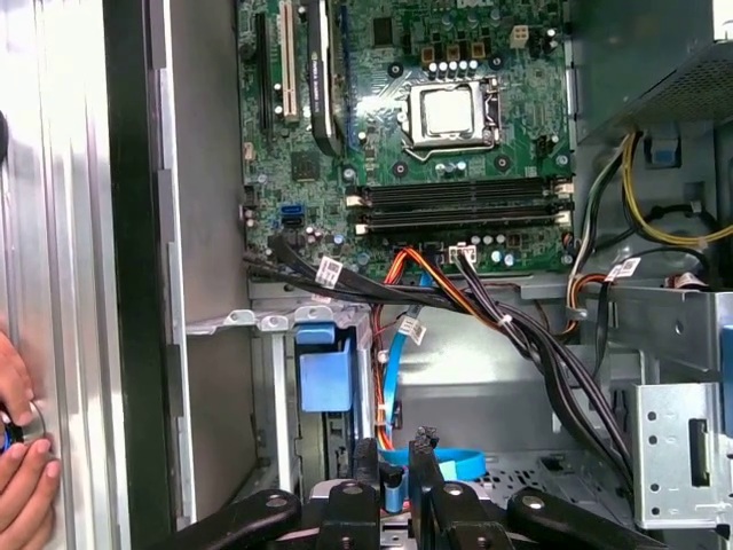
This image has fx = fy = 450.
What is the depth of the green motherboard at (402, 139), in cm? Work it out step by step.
Physical size ≈ 24.4 cm
Edges: (243, 139), (569, 139)
Apparent size = 569 − 243 = 326 px
Distance from the camera = focal length × physical size / apparent size = 450 × 24.4 / 326 = 33.7 cm
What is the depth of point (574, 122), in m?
0.338
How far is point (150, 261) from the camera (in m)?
0.190
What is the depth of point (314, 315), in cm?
20.3
